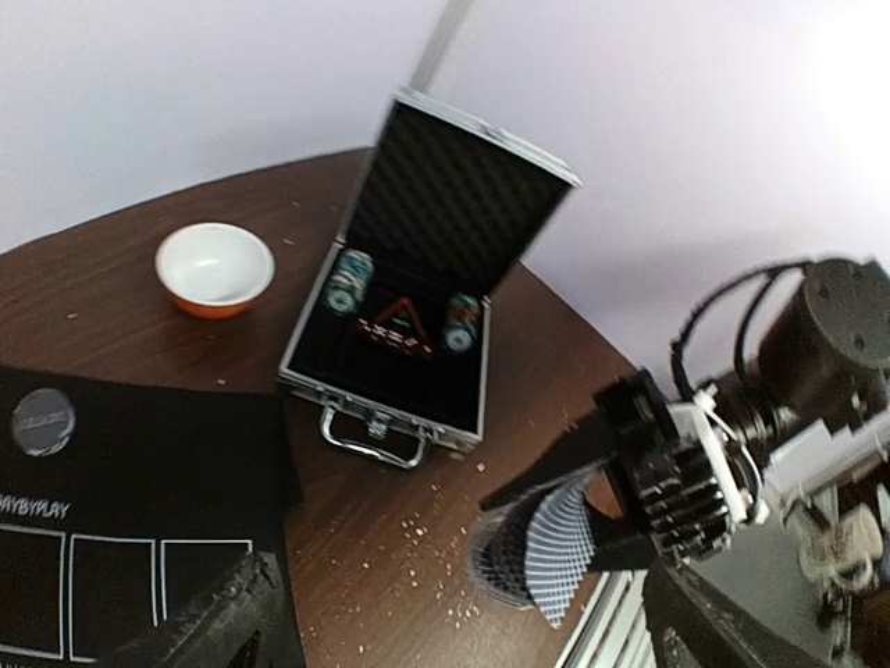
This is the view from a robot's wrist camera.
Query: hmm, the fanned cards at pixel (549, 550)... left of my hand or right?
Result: right
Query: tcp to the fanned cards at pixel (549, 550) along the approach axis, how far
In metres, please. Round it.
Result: 0.06 m
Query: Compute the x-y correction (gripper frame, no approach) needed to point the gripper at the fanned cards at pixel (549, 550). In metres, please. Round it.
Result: 0.03 m to the right and 0.05 m down
